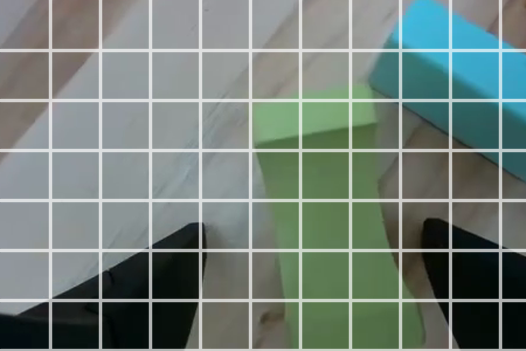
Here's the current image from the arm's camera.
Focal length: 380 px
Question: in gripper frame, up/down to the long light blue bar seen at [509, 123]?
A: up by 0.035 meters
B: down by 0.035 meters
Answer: A

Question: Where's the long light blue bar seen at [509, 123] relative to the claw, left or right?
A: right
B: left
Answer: A

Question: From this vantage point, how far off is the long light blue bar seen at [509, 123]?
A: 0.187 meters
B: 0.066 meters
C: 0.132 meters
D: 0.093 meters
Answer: D

